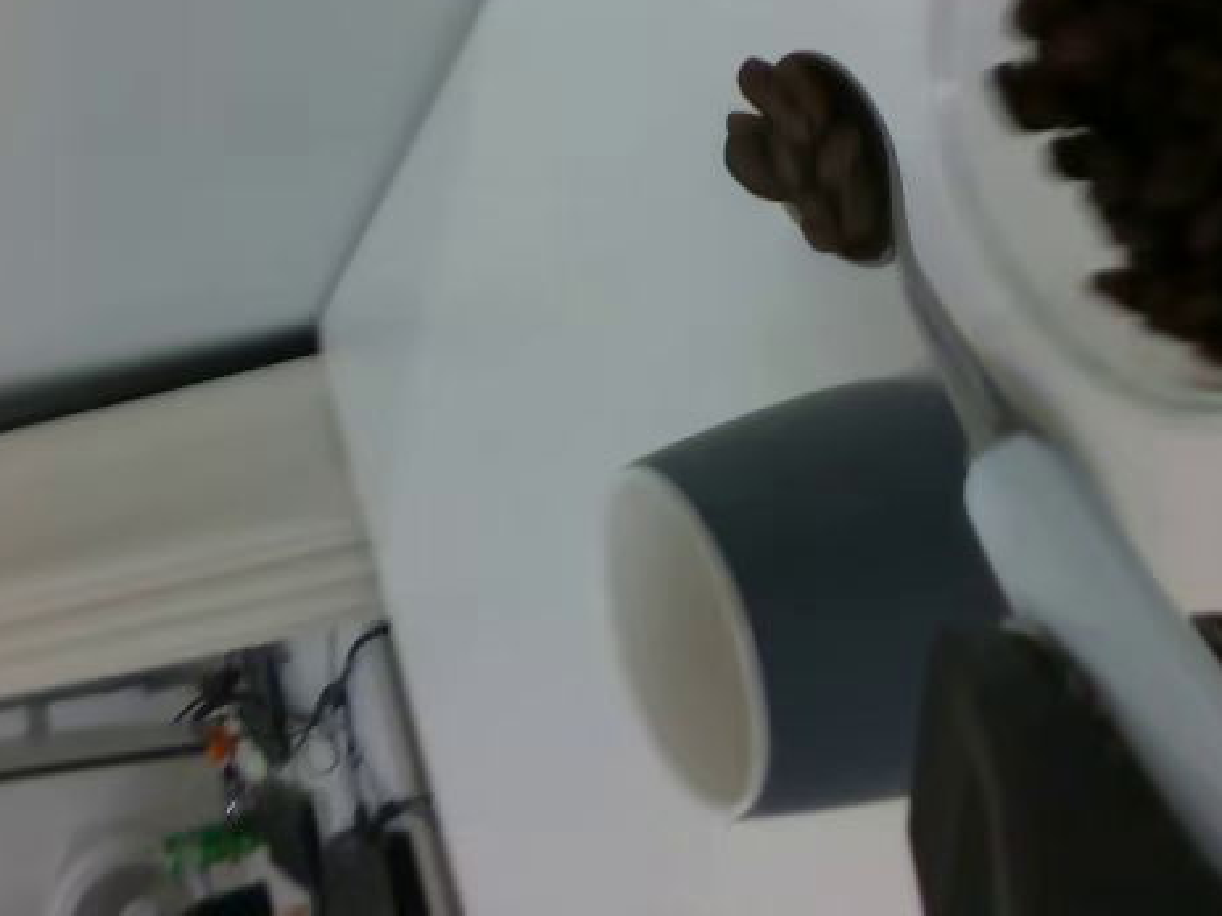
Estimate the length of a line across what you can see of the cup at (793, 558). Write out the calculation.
Physical span ≈ 8.3 cm
Opposite edges: (757, 412), (855, 802)
Apparent span = √((855 − 757)² + (802 − 412)²) = 402 px
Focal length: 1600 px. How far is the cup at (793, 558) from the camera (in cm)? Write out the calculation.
Depth = focal length × physical span / apparent span = 1600 × 8.3 / 402 = 33.0 cm
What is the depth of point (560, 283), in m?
0.606
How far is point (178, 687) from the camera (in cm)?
234.4
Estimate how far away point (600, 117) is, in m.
0.543
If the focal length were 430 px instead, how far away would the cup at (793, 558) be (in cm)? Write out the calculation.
Depth = focal length × physical span / apparent span = 430 × 8.3 / 402 = 8.9 cm
